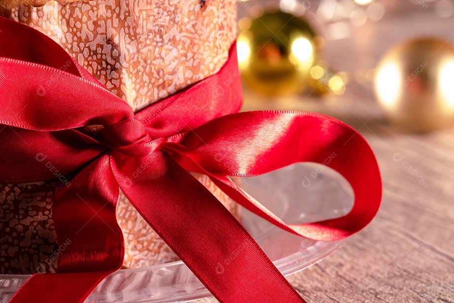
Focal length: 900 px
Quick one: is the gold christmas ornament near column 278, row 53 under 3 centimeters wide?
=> No.
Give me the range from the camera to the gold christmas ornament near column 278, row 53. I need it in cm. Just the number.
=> 63.8
